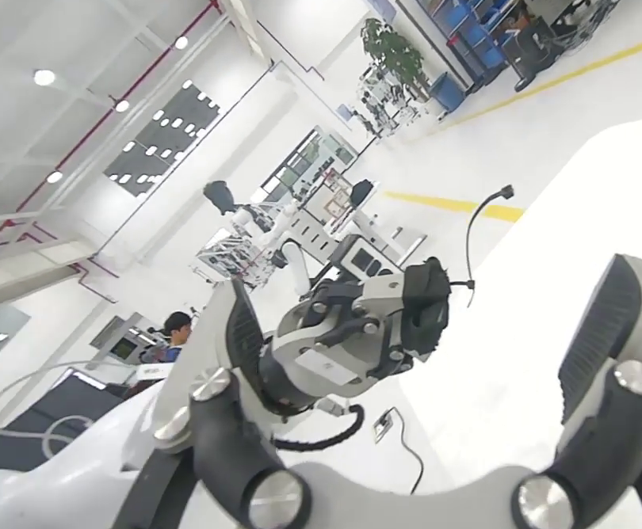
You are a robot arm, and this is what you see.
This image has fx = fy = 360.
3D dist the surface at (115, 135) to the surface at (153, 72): 1.29m
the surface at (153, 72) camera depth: 7.17m
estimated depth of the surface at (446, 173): 3.42m
